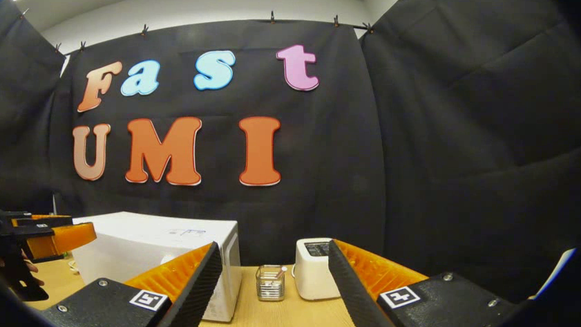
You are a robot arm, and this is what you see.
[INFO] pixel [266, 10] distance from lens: 159.0 centimeters
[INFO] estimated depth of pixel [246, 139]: 83.5 centimeters
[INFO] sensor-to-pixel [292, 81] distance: 89.0 centimeters
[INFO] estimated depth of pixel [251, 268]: 70.7 centimeters
